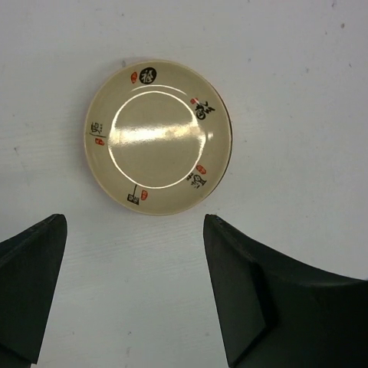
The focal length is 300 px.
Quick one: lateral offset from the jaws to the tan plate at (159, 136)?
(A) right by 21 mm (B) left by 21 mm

(A) right by 21 mm

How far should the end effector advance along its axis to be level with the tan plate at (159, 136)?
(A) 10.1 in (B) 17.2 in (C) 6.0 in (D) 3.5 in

(C) 6.0 in

